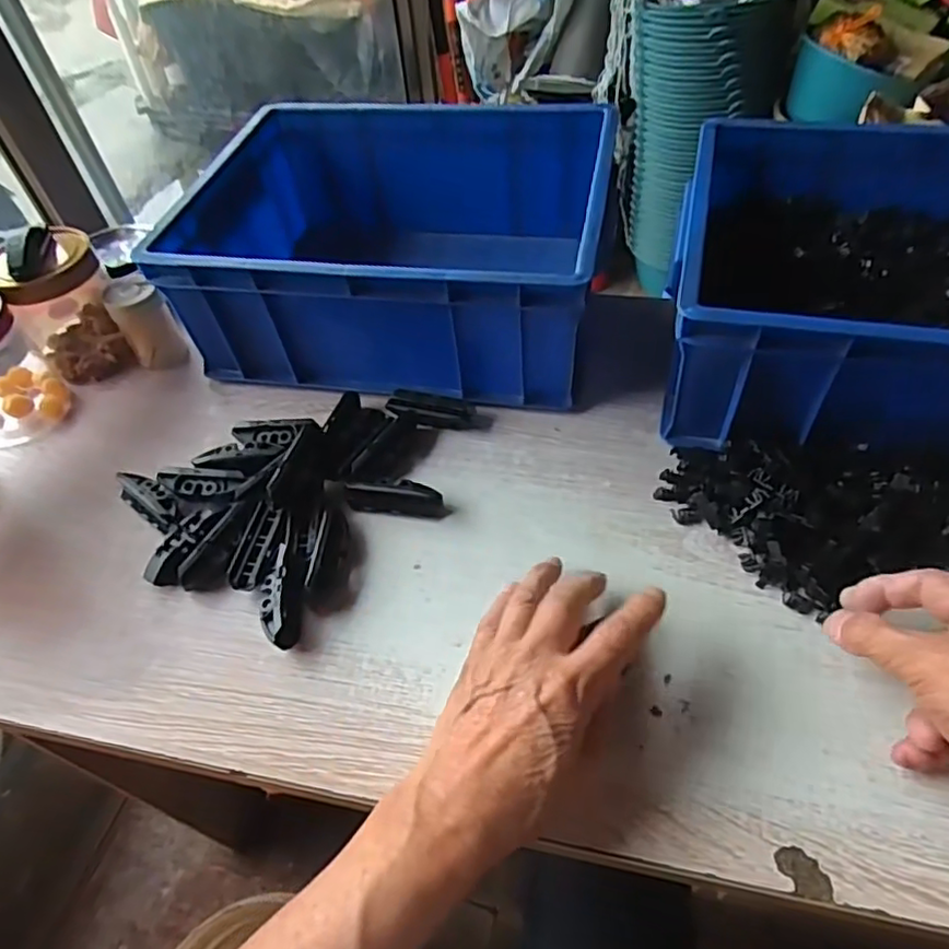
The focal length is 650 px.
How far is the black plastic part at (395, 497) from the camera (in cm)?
47.1
